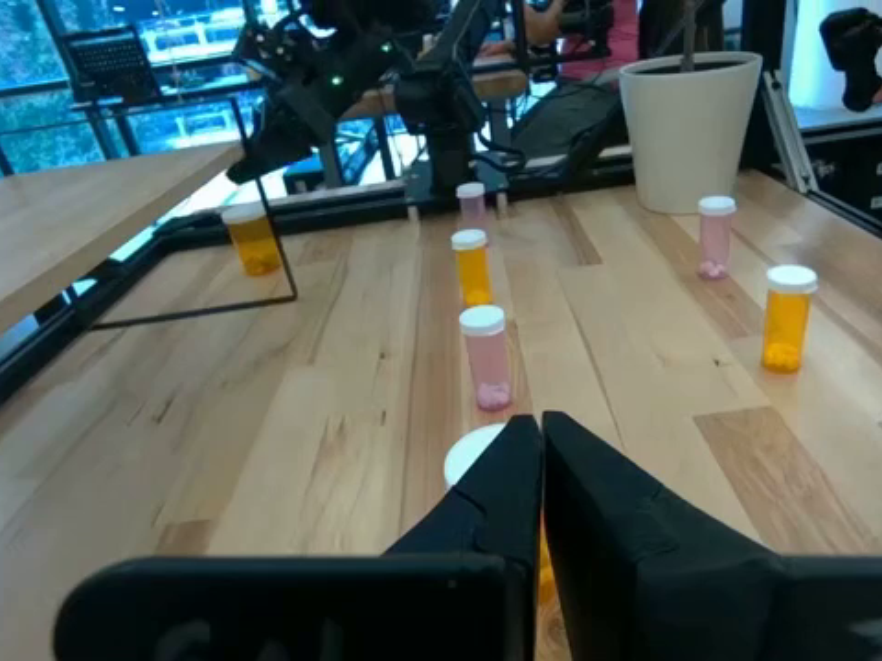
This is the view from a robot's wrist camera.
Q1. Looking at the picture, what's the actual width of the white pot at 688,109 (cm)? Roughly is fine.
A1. roughly 11 centimeters

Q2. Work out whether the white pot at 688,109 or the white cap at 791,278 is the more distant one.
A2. the white pot

